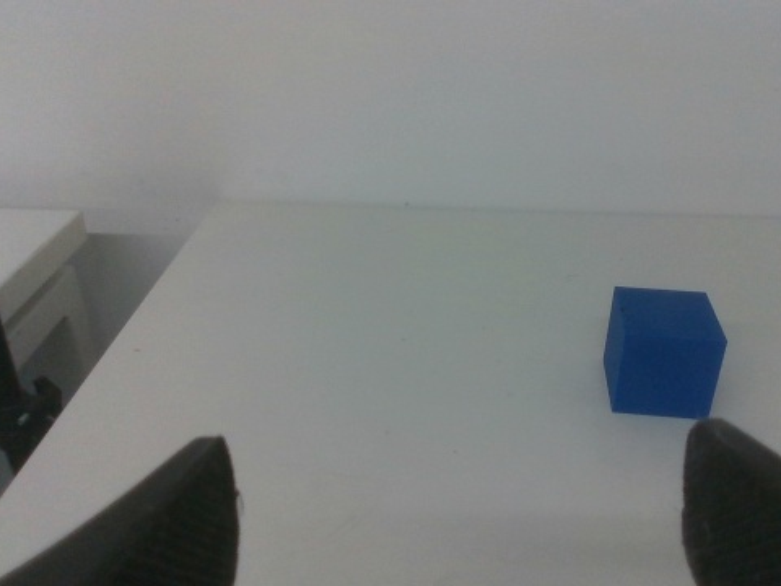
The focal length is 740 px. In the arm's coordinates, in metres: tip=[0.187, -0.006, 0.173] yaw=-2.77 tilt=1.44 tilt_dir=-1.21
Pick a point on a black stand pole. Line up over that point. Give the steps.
Black stand pole: pixel (21, 414)
Spot straight below the gripper: below the picture
Gap right in the picture ≈ -0.234 m
Gap up in the picture ≈ 0.249 m
Picture right, in the arm's axes = (cos(yaw), sin(yaw)) = (cos(-2.77), sin(-2.77)) = (-0.932, -0.363)
Picture up, in the arm's axes = (-sin(yaw), cos(yaw)) = (0.363, -0.932)
Move = gap right × picture right + gap up × picture up = -0.234 × (-0.932, -0.363) + 0.249 × (0.363, -0.932) = (0.308, -0.147) m
Goal = tip + move = (0.187, -0.006) + (0.308, -0.147) = (0.495, -0.153) m
Distance to move = √(0.308² + (-0.147)²) = 0.341 m
Lined up to begin with (within 0.02 m)? 0.341 ≥ 0.02, so no
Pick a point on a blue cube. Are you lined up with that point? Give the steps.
Blue cube: pixel (664, 342)
Spot straight below the gripper: below the picture
Gap right in the picture ≈ 0.112 m
Gap up in the picture ≈ 0.216 m
Picture right, in the arm's axes = (cos(yaw), sin(yaw)) = (cos(-2.77), sin(-2.77)) = (-0.932, -0.363)
Picture up, in the arm's axes = (-sin(yaw), cos(yaw)) = (0.363, -0.932)
Move = gap right × picture right + gap up × picture up = 0.112 × (-0.932, -0.363) + 0.216 × (0.363, -0.932) = (-0.026, -0.242) m
Goal = tip + move = (0.187, -0.006) + (-0.026, -0.242) = (0.161, -0.248) m
Distance to move = √((-0.026)² + (-0.242)²) = 0.243 m
Lined up (within 0.02 m)? 0.243 ≥ 0.02, so no
